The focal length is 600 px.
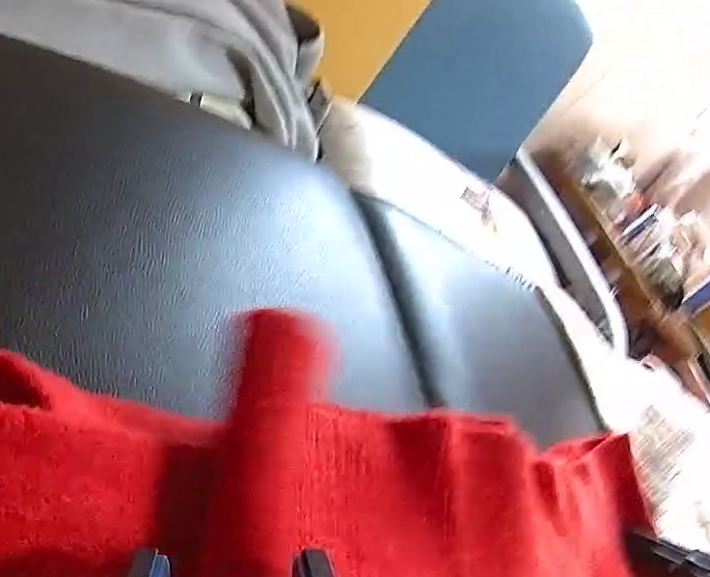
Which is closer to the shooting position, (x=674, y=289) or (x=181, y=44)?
(x=181, y=44)

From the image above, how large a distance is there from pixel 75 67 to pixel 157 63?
0.788 ft

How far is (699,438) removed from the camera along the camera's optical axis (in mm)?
518

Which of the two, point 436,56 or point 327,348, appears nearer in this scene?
point 327,348

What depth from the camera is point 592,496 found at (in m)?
0.32

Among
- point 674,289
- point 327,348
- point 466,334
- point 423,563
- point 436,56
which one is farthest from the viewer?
point 674,289

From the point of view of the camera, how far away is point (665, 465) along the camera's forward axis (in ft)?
1.69

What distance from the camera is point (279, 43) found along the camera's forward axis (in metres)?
0.70

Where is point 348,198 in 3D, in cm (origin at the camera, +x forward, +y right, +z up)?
(43.1, -0.3, 6.6)

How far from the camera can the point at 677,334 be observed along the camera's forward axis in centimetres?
139.9

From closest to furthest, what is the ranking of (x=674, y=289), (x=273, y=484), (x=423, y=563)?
(x=273, y=484)
(x=423, y=563)
(x=674, y=289)

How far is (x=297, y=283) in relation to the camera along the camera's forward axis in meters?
0.32

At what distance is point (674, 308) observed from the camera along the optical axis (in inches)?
52.26

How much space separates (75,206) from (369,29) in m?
0.77

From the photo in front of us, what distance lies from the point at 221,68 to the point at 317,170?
0.26 meters

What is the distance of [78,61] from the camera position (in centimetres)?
32.2

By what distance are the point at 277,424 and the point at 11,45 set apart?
0.947ft

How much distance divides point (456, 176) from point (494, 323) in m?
0.49

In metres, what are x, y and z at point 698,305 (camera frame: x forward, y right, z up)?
(2.059, 1.363, 0.001)

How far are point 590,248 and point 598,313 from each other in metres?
0.56

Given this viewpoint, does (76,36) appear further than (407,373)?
Yes

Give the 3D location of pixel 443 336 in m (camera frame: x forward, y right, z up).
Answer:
(0.395, 0.059, -0.030)

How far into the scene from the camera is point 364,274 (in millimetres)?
373
